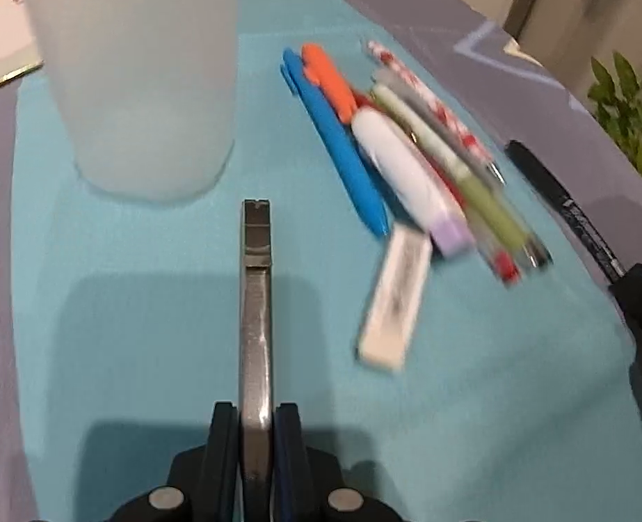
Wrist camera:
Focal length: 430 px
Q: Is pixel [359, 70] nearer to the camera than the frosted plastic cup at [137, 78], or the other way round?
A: The frosted plastic cup at [137, 78].
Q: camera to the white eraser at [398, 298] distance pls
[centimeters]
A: ~14.6 centimeters.
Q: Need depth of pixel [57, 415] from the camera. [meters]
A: ~0.110 meters.
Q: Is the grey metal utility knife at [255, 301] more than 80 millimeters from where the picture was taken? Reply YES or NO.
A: YES.
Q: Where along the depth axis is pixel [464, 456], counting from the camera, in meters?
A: ~0.126 meters.
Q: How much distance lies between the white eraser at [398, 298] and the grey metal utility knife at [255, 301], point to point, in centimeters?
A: ~5.0 centimeters.
